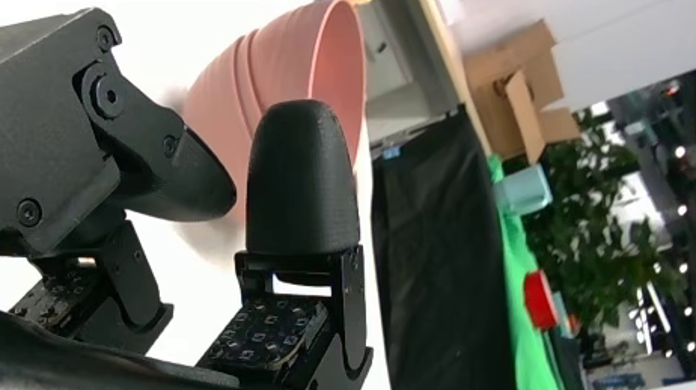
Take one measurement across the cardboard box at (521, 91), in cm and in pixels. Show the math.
Physical size ≈ 41.9 cm
Edges: (503, 41), (543, 149)
Apparent size = sqrt((543 - 503)^2 + (149 - 41)^2) = 115 px
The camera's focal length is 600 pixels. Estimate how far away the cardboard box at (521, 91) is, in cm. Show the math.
Depth = focal length * physical size / apparent size = 600 * 41.9 / 115 = 218.6 cm
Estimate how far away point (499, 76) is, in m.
2.088
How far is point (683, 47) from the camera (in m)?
2.239
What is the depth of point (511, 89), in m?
2.055
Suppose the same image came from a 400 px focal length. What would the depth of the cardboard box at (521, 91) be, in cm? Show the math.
Depth = focal length * physical size / apparent size = 400 * 41.9 / 115 = 145.7 cm
